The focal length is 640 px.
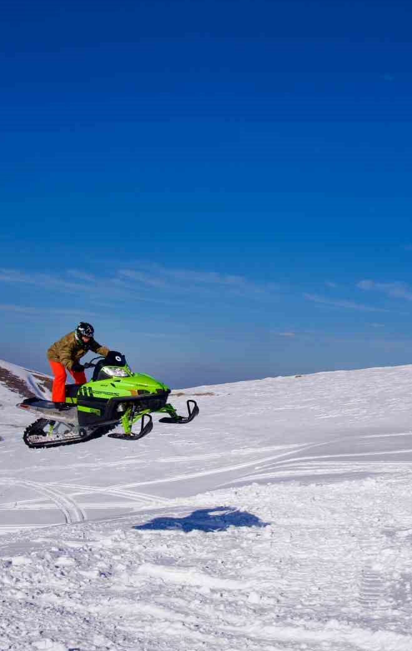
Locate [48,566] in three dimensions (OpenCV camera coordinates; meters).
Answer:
(-1.95, 2.97, 8.17)

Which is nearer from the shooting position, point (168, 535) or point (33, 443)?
point (33, 443)

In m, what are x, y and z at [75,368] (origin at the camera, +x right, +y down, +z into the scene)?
(-1.41, 0.47, 6.97)

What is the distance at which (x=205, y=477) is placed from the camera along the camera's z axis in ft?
57.5

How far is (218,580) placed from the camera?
7830 millimetres

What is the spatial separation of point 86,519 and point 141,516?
2.13 m

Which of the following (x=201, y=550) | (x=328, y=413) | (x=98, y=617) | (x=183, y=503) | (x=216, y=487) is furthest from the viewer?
(x=328, y=413)

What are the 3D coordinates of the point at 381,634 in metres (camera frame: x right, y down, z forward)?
(1.55, 2.74, 6.14)

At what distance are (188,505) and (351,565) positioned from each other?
17.0 feet

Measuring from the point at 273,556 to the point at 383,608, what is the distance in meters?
2.24

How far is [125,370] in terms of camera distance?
7.00m

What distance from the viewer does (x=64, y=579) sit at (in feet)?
25.5

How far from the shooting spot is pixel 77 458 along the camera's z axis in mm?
21018

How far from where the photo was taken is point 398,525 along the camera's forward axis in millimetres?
10414

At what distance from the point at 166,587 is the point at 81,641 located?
1.78 metres

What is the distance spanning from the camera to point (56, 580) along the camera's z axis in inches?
304

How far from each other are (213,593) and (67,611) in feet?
5.23

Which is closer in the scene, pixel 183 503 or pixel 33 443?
pixel 33 443

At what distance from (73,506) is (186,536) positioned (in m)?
6.14

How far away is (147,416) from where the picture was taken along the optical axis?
7.19 meters

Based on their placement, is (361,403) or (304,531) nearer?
(304,531)

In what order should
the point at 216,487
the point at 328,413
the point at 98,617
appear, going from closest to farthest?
the point at 98,617, the point at 216,487, the point at 328,413

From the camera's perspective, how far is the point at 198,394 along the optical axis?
32.9 m
